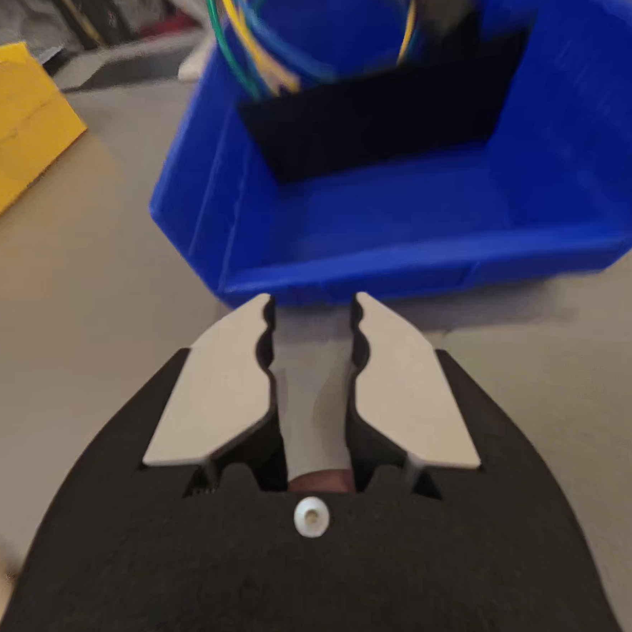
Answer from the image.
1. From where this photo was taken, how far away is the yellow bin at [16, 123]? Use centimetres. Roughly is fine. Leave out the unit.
38
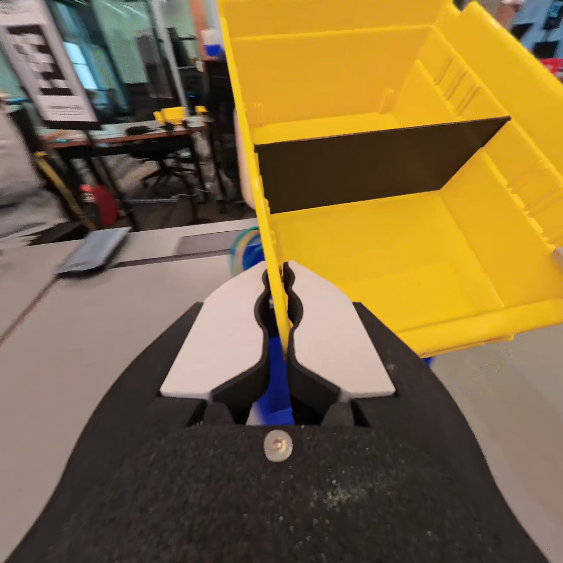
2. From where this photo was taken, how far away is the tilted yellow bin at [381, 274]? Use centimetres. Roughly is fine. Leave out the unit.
21
